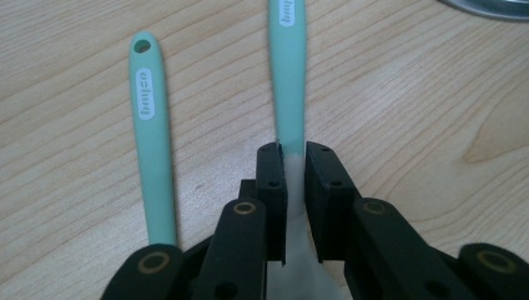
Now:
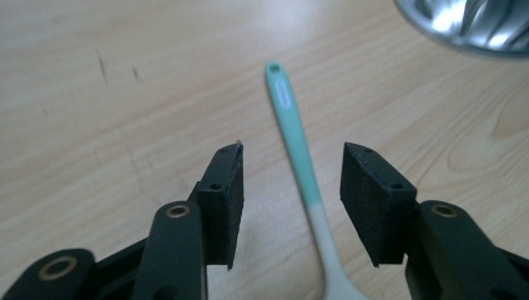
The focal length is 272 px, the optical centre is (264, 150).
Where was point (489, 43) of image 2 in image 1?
out of view
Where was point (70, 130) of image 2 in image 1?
out of view
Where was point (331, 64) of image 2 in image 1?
[239, 30]
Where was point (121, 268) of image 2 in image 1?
on the gripper
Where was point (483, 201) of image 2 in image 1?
hidden
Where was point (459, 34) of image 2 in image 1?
out of view
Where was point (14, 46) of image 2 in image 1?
out of view
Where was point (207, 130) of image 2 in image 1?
[36, 148]
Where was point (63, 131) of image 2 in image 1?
out of view
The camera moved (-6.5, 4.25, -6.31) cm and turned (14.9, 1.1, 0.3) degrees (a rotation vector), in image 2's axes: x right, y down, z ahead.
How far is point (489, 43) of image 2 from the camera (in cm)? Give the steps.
In image 1: out of view, so can't triangulate
Estimated depth ≈ 21.0 cm
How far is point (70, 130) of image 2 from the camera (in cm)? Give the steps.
In image 1: out of view, so can't triangulate
Estimated depth ≈ 17.5 cm
